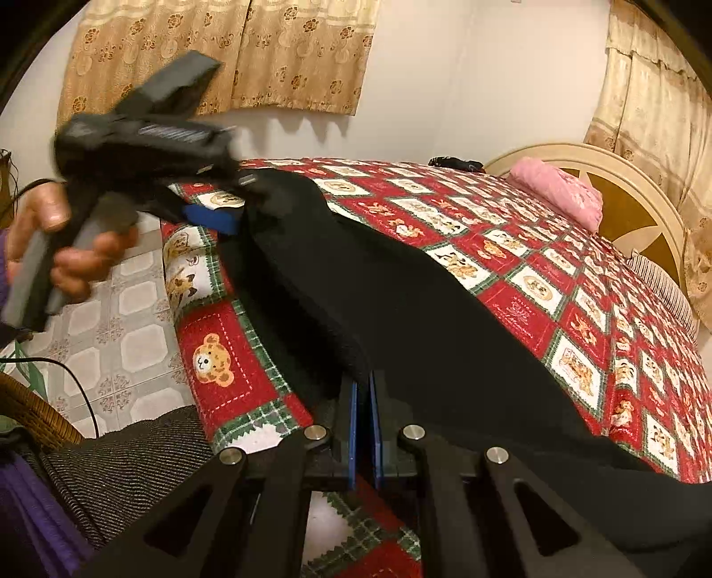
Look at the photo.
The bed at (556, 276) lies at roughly 0.365 m from the camera.
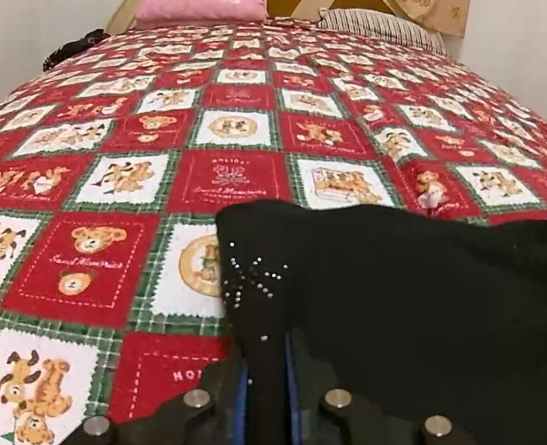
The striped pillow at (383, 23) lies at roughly 1.301 m from the camera.
